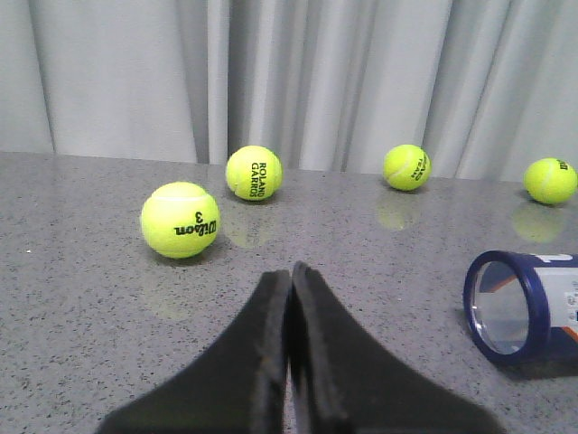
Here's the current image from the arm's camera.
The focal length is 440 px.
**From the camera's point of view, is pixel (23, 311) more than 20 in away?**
No.

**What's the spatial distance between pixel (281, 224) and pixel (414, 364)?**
The distance is about 8.8 in.

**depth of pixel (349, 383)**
2.6 in.

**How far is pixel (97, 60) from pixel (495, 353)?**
21.8 in or so.

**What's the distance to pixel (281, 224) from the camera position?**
Looks like 19.2 in.

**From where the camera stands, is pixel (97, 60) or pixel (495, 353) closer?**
Pixel (495, 353) is in front.

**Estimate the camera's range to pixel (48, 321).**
12.0 in or so.

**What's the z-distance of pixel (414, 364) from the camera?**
Roughly 12.0 in.

